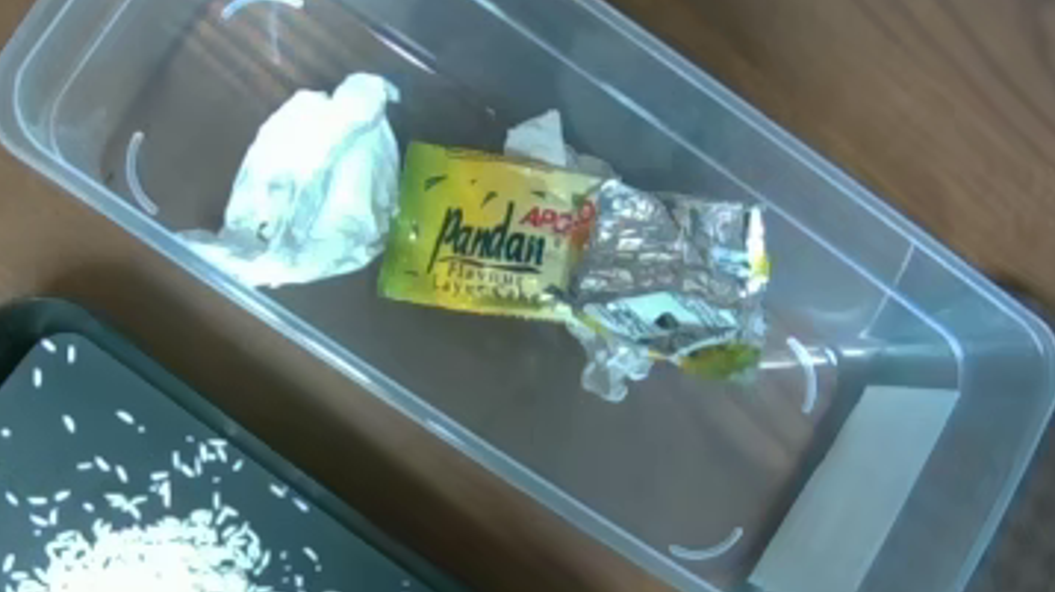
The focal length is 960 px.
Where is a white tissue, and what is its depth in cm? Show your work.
Location: (313, 187)
Endpoints: (255, 139), (385, 236)
Apparent size = sqrt((385 - 255)^2 + (236 - 139)^2) = 162 px
Actual size ≈ 5.6 cm
Depth = focal length * actual size / apparent size = 960 * 5.6 / 162 = 33.2 cm
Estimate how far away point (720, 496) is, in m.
0.381
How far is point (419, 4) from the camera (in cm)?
33.8
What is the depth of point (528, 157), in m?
0.330
